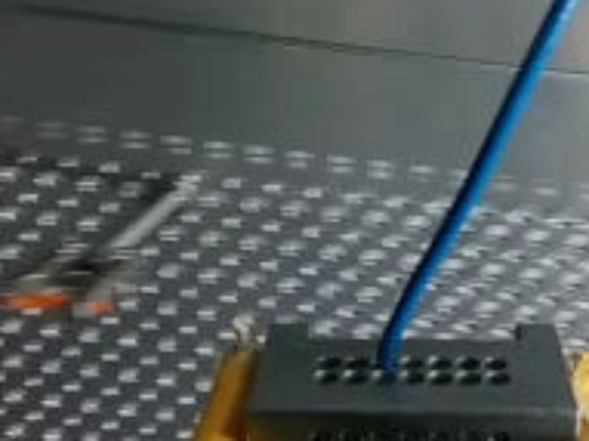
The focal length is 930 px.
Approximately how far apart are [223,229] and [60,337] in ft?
0.348

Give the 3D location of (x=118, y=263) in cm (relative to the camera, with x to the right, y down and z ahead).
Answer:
(-6.3, 1.6, 34.4)

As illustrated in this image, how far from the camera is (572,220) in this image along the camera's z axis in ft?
1.448

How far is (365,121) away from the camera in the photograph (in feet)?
1.456

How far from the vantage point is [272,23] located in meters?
0.438

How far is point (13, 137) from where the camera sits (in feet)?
1.545

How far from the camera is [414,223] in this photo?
1.487 ft

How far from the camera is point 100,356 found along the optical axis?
19.51 inches

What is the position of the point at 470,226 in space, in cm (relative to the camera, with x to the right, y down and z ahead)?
(8.6, 0.3, 45.0)

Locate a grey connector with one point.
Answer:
(411, 393)

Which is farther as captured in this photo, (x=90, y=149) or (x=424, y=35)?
(x=90, y=149)

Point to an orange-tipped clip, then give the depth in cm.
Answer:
(57,300), 31.2 cm

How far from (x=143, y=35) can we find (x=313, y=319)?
160 mm

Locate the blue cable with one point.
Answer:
[513,103]

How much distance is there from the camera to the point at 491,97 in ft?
1.416

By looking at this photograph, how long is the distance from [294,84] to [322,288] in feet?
0.336

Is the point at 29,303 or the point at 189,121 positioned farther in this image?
the point at 189,121

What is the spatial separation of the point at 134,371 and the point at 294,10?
204mm

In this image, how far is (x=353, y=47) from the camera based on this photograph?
1.434 feet

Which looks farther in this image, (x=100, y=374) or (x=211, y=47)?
(x=100, y=374)
